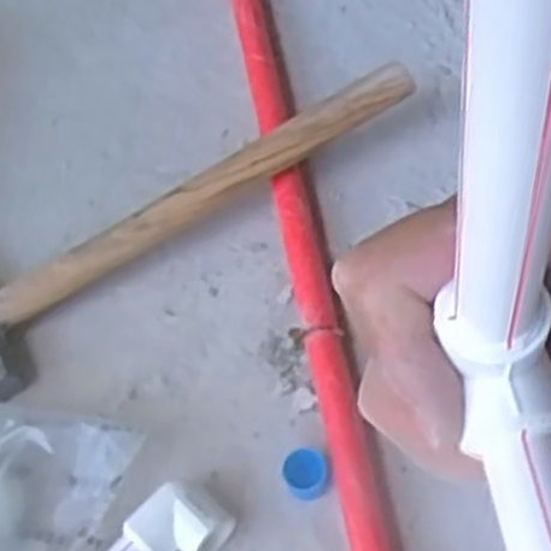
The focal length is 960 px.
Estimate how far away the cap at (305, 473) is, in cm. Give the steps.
Endpoints: (305, 446), (305, 500)
Real size: about 2.8 cm
Size in pixels = 500 - 446 = 54 px
Distance from the camera = focal length * real size / size in pixels = 960 * 2.8 / 54 = 49.8 cm
